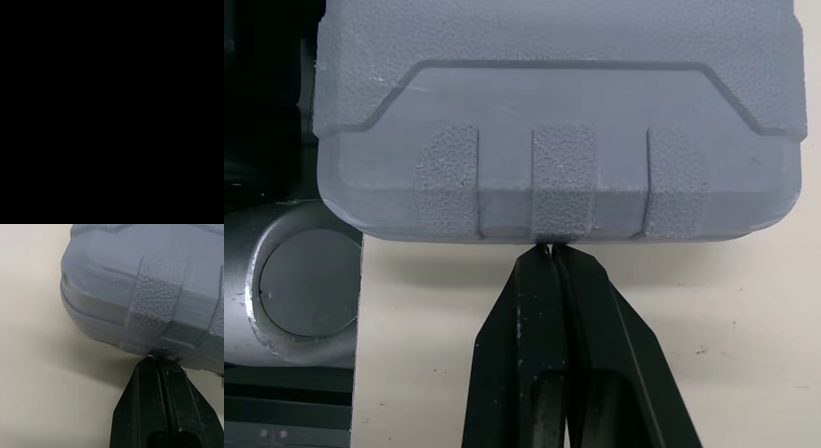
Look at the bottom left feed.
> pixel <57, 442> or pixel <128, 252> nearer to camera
Pixel <128, 252>
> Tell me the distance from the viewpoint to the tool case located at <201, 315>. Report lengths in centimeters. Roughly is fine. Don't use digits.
Six centimetres
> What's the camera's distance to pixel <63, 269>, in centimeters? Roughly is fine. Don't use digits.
Six centimetres
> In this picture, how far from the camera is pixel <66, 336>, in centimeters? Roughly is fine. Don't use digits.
Ten centimetres
